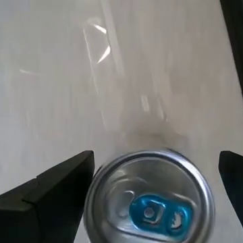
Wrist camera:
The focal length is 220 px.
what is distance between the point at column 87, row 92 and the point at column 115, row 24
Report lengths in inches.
roughly 2.9 in
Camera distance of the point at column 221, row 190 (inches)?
roughly 8.4 in
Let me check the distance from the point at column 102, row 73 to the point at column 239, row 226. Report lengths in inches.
roughly 8.3 in
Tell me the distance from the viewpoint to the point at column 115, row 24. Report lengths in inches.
roughly 8.7 in
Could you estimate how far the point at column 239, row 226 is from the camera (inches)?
roughly 8.4 in
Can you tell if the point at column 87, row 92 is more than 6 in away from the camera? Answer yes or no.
yes
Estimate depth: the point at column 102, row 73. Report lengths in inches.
roughly 8.7 in
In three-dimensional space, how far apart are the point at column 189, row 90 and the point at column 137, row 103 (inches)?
roughly 2.1 in
